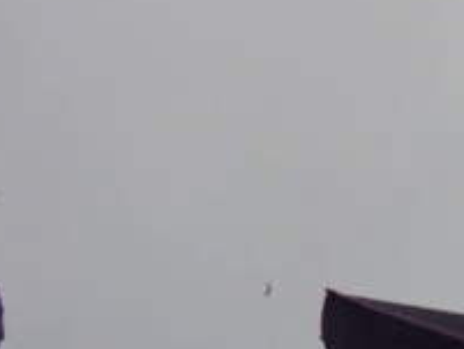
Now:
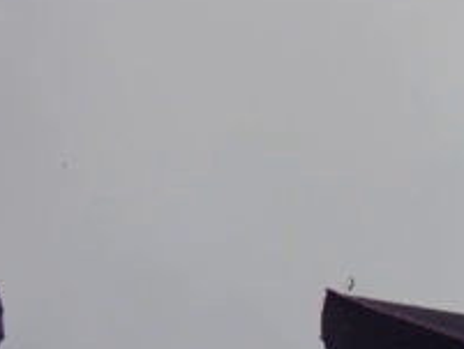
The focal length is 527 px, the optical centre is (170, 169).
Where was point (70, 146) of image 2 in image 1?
[3, 176]
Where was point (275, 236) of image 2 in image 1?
[192, 248]
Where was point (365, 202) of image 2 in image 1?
[278, 212]
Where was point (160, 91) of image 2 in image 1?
[82, 122]
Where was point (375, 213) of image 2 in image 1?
[288, 222]
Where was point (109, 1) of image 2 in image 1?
[35, 42]
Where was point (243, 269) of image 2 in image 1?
[163, 279]
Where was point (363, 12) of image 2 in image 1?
[273, 35]
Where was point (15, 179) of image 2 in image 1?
out of view
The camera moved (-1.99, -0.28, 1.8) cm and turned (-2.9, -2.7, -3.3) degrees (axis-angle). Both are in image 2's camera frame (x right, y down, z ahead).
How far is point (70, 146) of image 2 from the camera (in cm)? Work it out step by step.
Same point in image 1: (3, 176)
Lens distortion: too large to triangulate
Depth by eye ≈ 18.0 cm
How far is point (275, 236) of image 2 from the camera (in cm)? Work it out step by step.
Same point in image 1: (192, 248)
Lens distortion: small
With the camera's turn undone = (192, 248) rotated by (2.9, 2.7, 3.3) degrees = (213, 223)
Parallax in x = 213 − 275 = -62 px
Pixels from centre = 213 − 170 = 43 px
Depth = (focal length × move right − pixels from centre × move ahead) ÷ parallax = (527 × (-1.99) − 43 × 1.8) ÷ (-62) = (-1048.73 − 77.4) ÷ (-62) = -1126.13 ÷ (-62) = 18.2 cm
